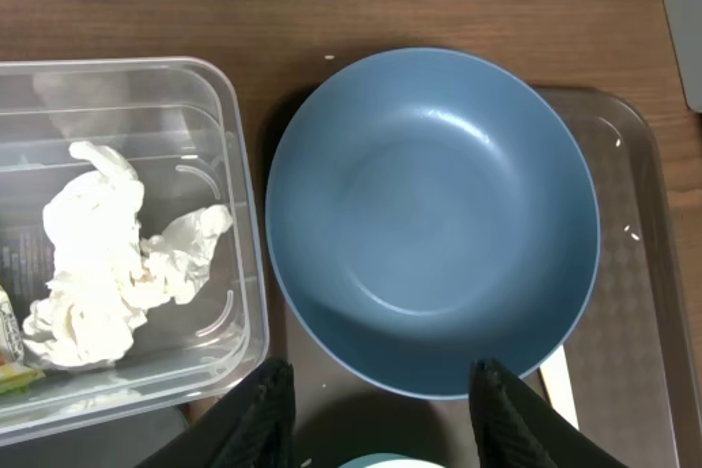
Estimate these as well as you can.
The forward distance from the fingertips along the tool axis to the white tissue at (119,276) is 0.104 m.
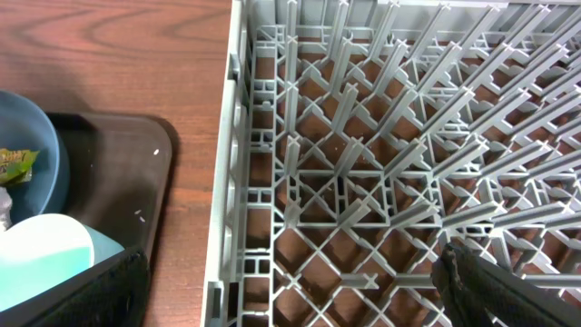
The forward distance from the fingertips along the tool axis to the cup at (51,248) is 0.107 m.
